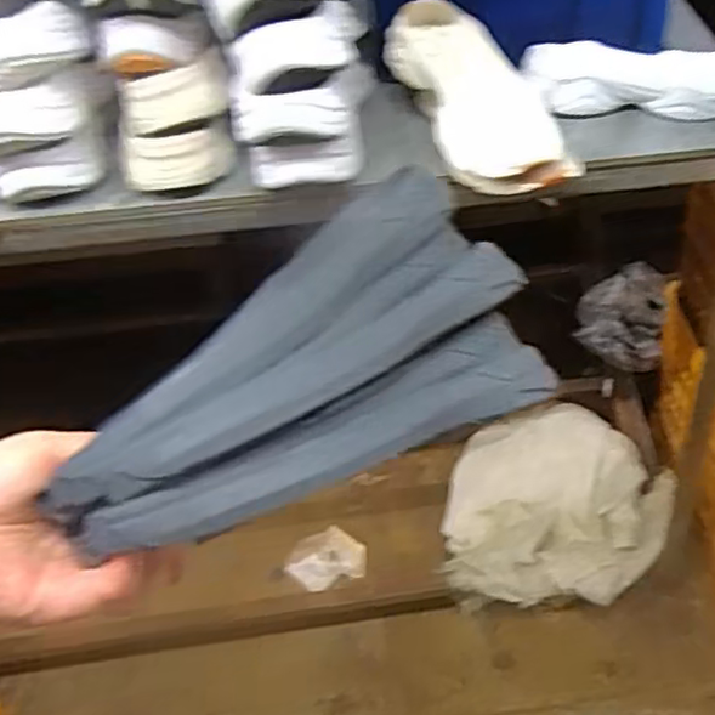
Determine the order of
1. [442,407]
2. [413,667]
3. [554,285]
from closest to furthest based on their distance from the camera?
[442,407], [413,667], [554,285]

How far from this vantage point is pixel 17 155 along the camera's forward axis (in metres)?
0.74

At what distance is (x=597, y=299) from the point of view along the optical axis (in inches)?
59.81

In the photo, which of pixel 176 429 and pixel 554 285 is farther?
pixel 554 285

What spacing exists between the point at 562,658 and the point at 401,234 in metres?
1.12

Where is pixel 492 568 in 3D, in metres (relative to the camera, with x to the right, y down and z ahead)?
(0.231, 0.346, 1.354)

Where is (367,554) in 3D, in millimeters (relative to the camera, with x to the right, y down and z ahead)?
(29, 364, 1580)

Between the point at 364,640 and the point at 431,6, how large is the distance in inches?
42.37

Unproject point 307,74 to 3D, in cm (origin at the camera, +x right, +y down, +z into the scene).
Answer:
(-4.1, -23.6, 64.4)

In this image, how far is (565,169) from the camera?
65.3 centimetres

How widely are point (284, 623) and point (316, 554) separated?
0.14m

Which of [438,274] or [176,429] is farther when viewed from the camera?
[438,274]

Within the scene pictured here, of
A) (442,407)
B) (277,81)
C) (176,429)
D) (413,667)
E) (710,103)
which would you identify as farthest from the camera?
(413,667)

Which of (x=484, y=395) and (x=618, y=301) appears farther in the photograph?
(x=618, y=301)

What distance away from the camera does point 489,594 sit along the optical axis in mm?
1333

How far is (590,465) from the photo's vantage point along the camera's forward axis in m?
1.46

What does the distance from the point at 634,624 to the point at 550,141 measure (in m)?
0.94

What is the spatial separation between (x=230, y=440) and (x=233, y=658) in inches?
47.59

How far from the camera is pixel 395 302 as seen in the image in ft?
1.42

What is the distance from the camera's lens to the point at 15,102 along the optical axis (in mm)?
713

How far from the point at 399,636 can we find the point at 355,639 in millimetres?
77

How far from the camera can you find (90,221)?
2.572 feet

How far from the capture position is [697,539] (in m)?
1.37
